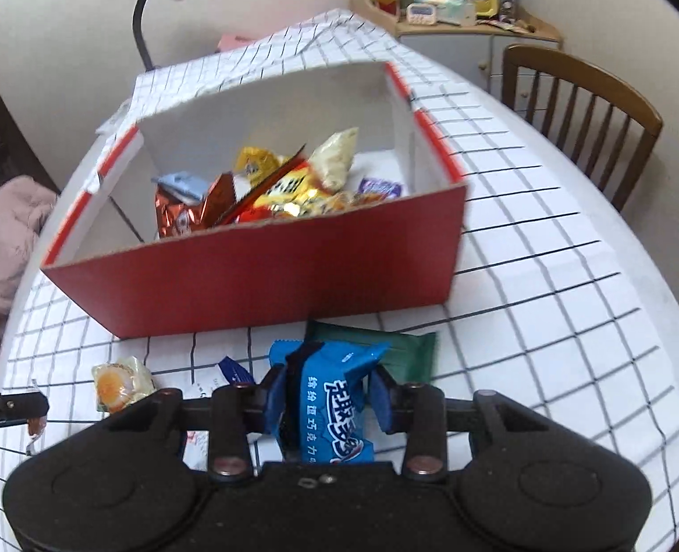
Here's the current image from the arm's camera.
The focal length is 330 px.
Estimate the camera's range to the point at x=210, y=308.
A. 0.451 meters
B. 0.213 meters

B.

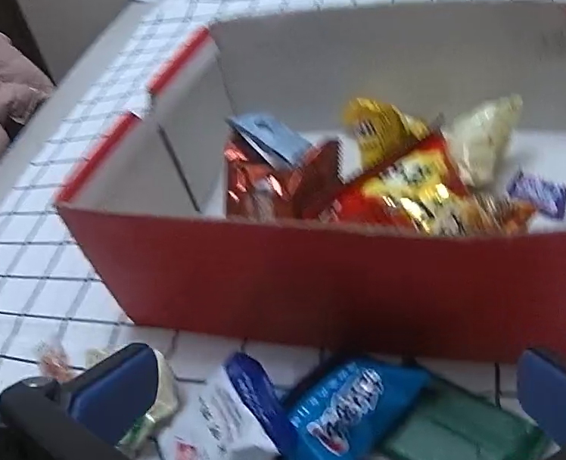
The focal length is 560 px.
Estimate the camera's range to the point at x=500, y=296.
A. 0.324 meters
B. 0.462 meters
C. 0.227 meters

C.

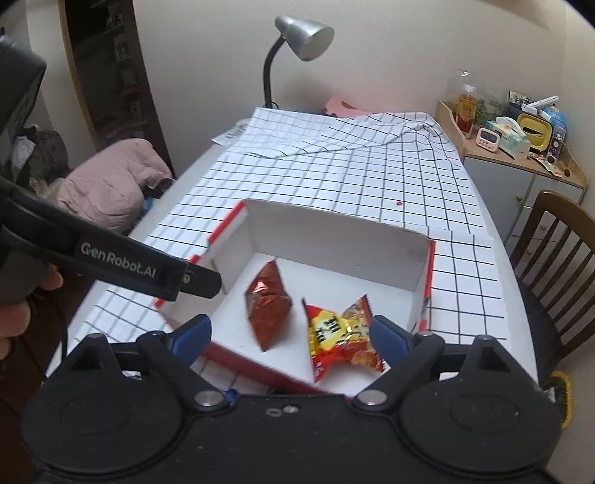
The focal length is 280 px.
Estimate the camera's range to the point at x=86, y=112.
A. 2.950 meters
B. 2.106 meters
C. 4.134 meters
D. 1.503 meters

D.

